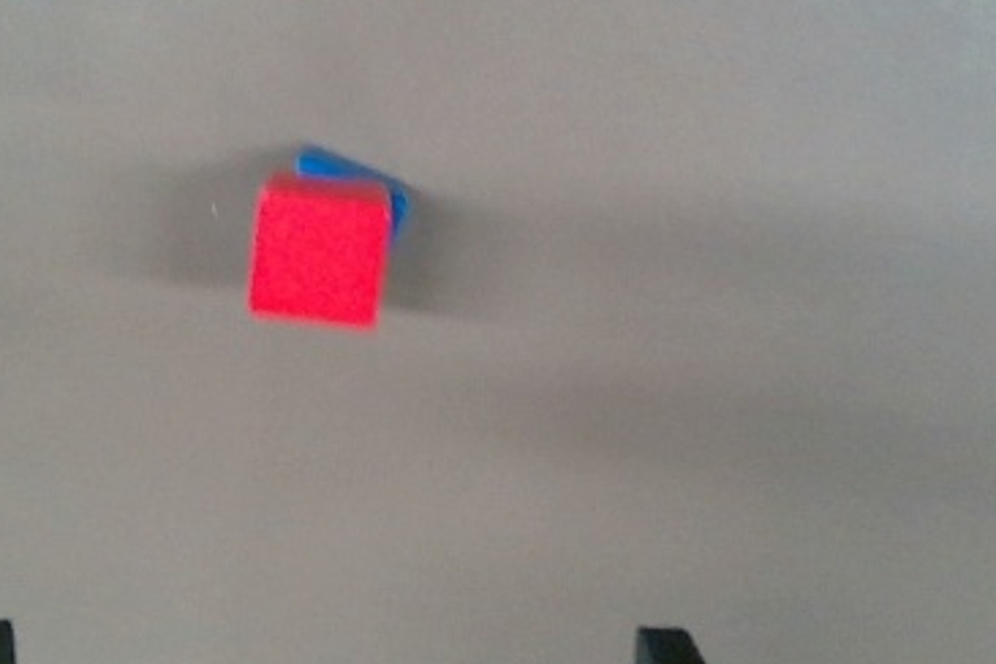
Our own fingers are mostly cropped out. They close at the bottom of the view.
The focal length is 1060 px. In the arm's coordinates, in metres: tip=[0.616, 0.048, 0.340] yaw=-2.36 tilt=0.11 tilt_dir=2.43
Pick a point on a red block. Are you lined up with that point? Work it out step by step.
Red block: at (319, 259)
Going straight down, the gripper lands at: (366, 274)
Error right in the image ≈ -0.018 m
Error up in the image ≈ 0.006 m
Image right, in the arm's axes = (cos(yaw), sin(yaw)) = (cos(-2.36), sin(-2.36)) = (-0.710, -0.704)
Image up, in the arm's axes = (-sin(yaw), cos(yaw)) = (0.704, -0.710)
Move = error right * image right + error up * image up = -0.018 * (-0.710, -0.704) + 0.006 * (0.704, -0.710) = (0.017, 0.008) m
New position = tip + move = (0.616, 0.048) + (0.017, 0.008) = (0.633, 0.056) m
Distance to move = sqrt(0.017^2 + 0.008^2) = 0.019 m
Lined up (within 0.02 m)? 0.019 < 0.02, so yes
